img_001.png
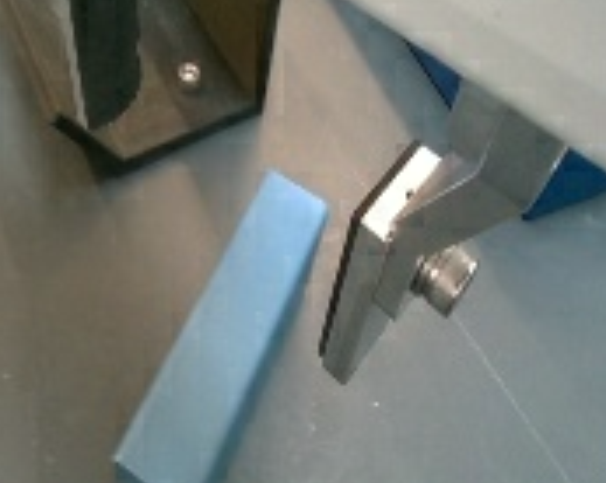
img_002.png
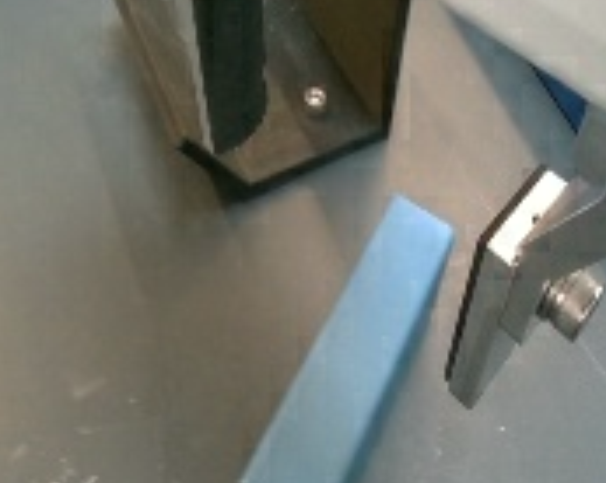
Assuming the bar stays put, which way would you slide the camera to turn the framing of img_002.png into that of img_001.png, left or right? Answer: Right
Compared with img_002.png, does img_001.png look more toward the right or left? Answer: Right
